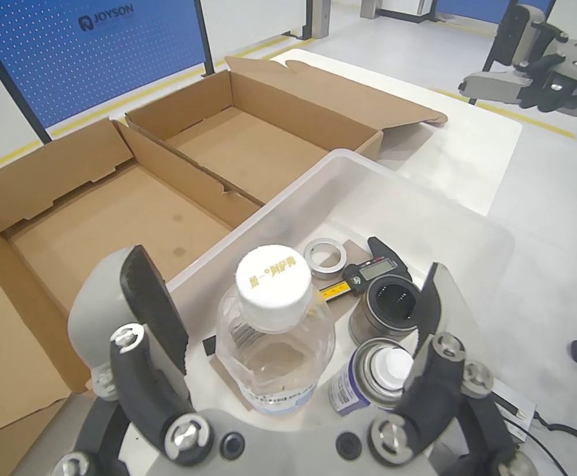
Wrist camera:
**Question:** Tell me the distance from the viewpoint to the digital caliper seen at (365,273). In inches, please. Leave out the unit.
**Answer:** 12.0

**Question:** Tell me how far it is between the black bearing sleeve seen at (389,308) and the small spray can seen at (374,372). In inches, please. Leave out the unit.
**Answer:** 2.9

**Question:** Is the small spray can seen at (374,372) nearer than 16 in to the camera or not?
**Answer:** yes

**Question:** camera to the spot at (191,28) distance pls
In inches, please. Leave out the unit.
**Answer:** 88.2

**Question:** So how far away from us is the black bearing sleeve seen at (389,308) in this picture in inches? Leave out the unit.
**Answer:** 9.3

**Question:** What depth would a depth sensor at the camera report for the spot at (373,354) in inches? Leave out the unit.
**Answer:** 7.2

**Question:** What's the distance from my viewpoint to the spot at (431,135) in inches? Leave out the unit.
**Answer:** 20.1

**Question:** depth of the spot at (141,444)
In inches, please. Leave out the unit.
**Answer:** 8.6

